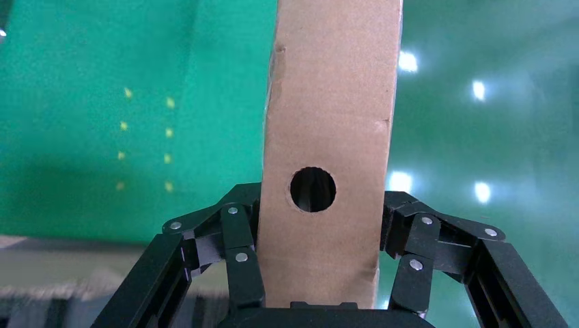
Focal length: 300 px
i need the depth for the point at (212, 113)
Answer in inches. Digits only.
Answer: 22.4
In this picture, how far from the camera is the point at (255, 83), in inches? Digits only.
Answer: 23.9
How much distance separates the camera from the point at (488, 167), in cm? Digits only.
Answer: 75.1
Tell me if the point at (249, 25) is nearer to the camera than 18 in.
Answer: no
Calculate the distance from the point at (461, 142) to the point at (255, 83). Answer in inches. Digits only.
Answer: 20.8
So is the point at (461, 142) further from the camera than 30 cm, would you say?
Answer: yes
